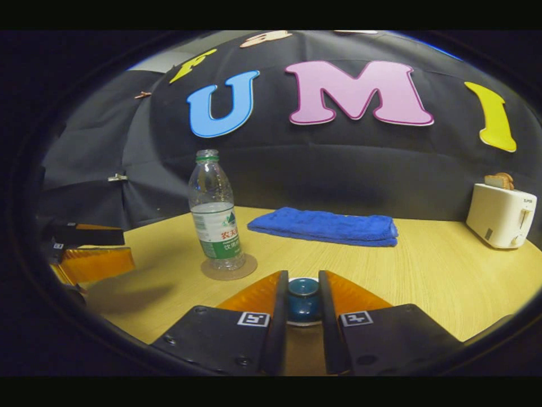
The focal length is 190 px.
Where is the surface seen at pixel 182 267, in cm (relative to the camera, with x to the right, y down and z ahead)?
(-16.9, 13.0, 28.7)

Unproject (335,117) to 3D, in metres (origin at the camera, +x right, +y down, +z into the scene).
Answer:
(0.157, -0.260, 0.402)

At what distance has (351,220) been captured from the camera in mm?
419

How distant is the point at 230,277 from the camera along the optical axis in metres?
0.255

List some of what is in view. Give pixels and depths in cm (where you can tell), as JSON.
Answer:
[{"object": "blue teacup lid", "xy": [303, 297], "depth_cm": 10.8}, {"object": "bottle", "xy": [215, 217], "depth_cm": 22.8}, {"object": "white toaster", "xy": [500, 215]}]

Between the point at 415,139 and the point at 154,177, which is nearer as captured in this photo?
the point at 415,139

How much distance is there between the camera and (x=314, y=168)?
48.8cm

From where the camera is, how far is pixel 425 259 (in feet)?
0.701

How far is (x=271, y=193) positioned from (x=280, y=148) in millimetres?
168

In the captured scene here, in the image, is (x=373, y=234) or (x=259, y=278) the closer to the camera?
(x=259, y=278)

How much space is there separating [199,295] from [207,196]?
0.156 m

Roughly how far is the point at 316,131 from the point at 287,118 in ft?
0.332

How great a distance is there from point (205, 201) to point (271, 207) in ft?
1.329

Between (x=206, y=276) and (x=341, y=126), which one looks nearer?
(x=206, y=276)

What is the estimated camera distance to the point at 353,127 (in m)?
0.389

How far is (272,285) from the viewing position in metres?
0.116

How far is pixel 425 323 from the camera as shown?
3.8 centimetres

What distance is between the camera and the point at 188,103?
2.152 ft
